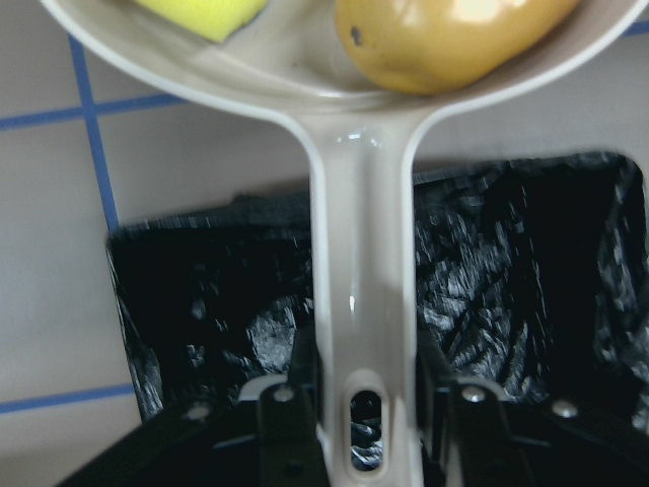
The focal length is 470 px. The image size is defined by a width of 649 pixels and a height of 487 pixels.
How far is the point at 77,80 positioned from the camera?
378mm

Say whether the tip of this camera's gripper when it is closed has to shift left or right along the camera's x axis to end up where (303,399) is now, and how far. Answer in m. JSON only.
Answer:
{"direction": "left", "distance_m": 0.018}

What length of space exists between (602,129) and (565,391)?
0.721ft

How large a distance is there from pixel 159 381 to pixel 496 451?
0.305m

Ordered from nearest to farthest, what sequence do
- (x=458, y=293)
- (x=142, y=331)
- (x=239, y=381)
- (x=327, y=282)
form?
(x=327, y=282) < (x=142, y=331) < (x=239, y=381) < (x=458, y=293)

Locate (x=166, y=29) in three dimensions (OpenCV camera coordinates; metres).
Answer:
(-0.065, -0.083, 0.184)

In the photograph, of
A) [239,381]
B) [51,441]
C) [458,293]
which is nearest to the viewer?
[239,381]

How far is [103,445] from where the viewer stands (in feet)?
1.355

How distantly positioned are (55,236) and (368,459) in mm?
340

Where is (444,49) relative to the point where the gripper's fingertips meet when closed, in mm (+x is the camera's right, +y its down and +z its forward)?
(27, -105, 3)

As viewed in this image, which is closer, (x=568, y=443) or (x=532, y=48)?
(x=568, y=443)

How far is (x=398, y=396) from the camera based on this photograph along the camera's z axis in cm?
14.6

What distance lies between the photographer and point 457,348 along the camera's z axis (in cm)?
39.0

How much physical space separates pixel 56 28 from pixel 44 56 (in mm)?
24

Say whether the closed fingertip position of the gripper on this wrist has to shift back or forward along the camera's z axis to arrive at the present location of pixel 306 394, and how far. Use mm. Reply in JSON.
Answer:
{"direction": "back", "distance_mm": 43}

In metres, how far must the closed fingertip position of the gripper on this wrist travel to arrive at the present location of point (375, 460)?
0.037

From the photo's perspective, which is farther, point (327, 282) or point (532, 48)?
point (532, 48)

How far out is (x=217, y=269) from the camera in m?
0.348

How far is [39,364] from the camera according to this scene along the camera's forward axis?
0.402 metres

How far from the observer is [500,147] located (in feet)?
1.306

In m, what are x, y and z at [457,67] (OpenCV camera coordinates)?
(0.044, -0.062, 0.167)

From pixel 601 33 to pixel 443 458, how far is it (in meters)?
0.131

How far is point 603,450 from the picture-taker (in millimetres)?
91

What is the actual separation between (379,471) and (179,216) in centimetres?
24.3

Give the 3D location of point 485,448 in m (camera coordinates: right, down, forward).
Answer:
(0.027, 0.037, 0.084)

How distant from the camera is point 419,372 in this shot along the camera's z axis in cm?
14.1

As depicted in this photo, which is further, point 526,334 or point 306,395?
point 526,334
